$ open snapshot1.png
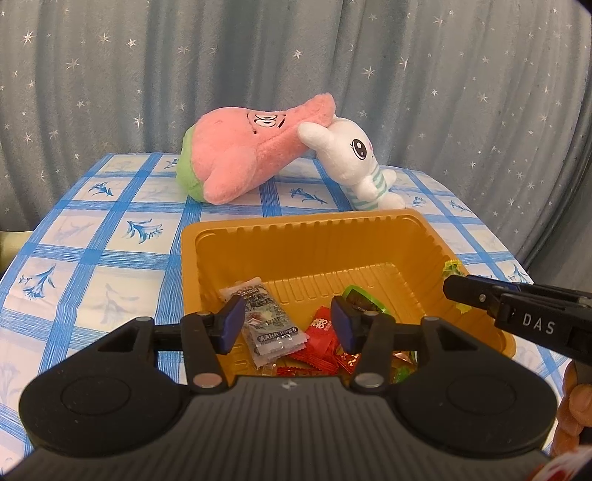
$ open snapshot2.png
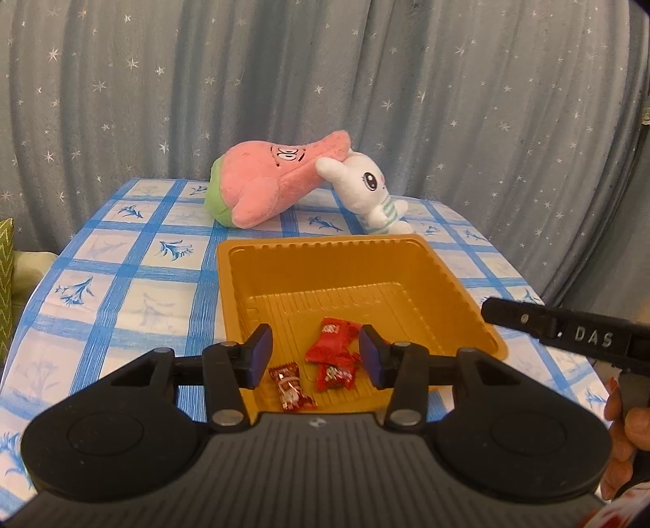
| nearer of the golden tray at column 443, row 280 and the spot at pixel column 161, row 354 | The spot at pixel column 161, row 354. |
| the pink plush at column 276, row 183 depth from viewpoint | 431 millimetres. |
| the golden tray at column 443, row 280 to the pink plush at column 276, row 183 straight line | 267 millimetres. |
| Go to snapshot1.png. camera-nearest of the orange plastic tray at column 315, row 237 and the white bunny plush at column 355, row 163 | The orange plastic tray. |
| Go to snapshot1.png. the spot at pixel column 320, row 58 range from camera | 454 millimetres. |
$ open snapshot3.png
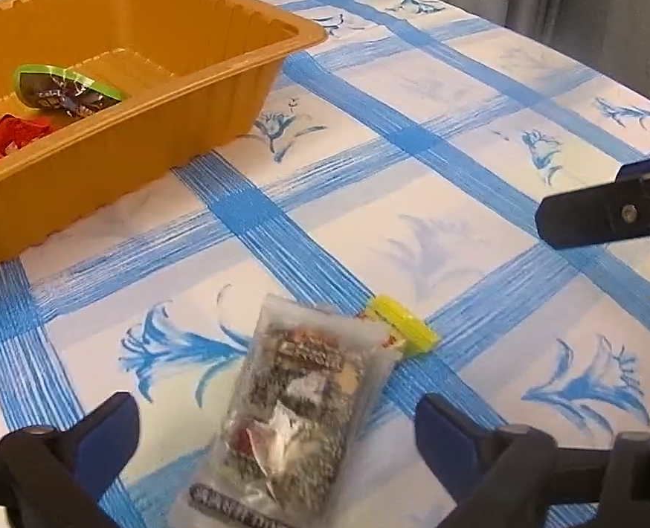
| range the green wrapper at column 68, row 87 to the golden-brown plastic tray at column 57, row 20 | 99 millimetres. |
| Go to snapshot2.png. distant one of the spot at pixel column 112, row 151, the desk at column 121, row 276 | The spot at pixel column 112, row 151. |
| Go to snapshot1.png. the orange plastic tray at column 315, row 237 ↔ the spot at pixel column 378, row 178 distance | 173 millimetres. |
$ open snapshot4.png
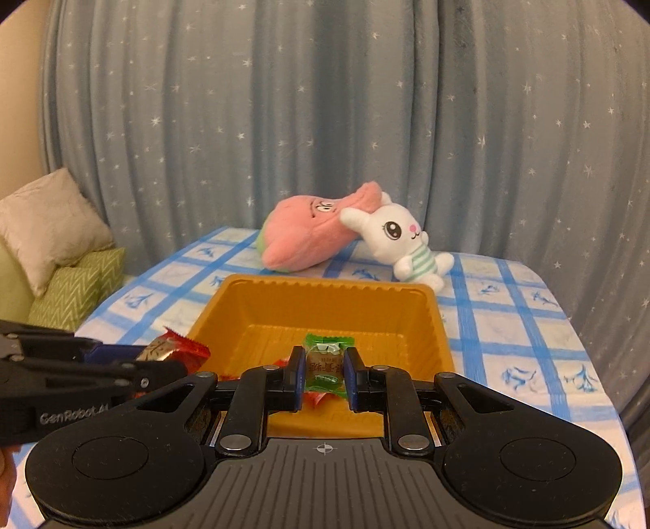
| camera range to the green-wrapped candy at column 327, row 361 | 132 millimetres. |
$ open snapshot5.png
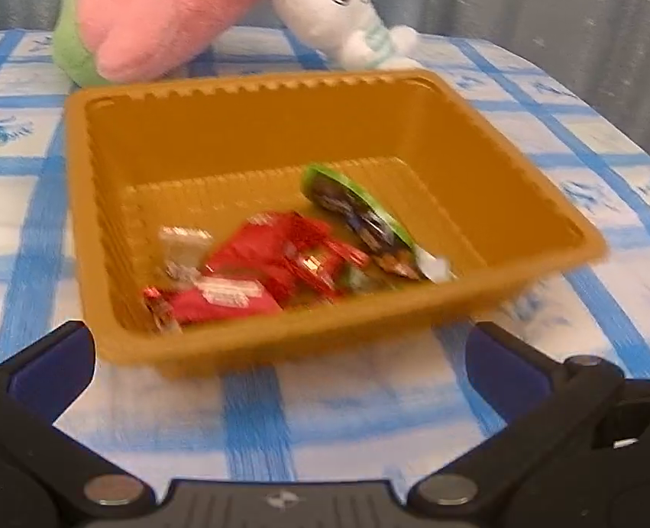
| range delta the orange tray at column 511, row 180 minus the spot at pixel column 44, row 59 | -171 millimetres. |
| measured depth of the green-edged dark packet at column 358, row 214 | 342 millimetres. |
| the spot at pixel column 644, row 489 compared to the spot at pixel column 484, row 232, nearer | The spot at pixel column 644, row 489. |
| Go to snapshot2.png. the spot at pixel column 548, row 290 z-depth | 1100 millimetres. |
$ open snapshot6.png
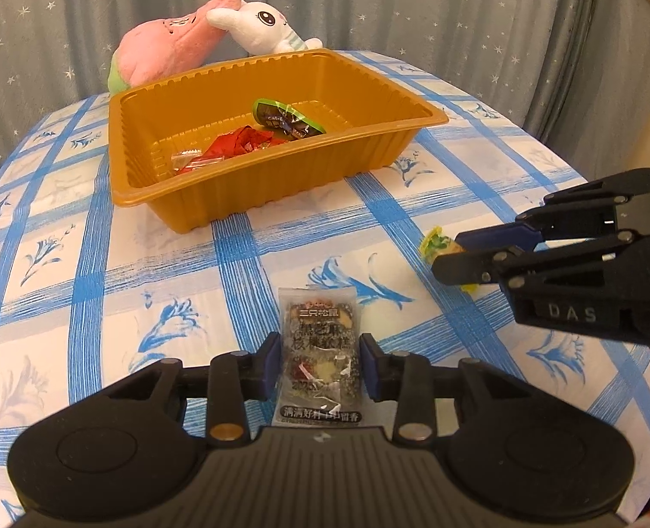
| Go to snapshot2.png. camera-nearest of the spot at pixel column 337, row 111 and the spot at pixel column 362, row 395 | The spot at pixel column 362, row 395. |
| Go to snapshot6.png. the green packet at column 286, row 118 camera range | 286 millimetres. |
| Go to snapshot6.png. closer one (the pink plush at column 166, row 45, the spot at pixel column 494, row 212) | The spot at pixel column 494, row 212. |
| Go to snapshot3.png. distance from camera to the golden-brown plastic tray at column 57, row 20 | 335 millimetres. |
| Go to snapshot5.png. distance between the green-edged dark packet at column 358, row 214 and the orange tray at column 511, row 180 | 102 millimetres. |
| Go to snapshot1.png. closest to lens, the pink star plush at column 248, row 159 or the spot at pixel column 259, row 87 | The pink star plush at column 248, row 159. |
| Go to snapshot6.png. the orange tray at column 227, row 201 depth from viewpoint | 217 millimetres. |
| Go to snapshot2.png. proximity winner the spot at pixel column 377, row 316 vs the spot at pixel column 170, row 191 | The spot at pixel column 377, row 316. |
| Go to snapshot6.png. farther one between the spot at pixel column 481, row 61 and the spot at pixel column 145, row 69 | The spot at pixel column 481, row 61. |
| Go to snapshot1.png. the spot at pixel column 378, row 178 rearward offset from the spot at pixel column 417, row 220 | 81 millimetres. |
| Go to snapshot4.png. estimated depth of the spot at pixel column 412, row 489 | 43 millimetres. |
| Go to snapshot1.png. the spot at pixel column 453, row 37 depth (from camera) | 477 millimetres. |
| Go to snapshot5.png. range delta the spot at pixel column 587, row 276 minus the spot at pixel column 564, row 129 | -176 millimetres. |
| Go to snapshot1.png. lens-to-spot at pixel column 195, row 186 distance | 356 millimetres. |
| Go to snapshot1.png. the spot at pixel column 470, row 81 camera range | 546 millimetres. |
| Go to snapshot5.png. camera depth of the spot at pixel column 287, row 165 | 404 millimetres. |
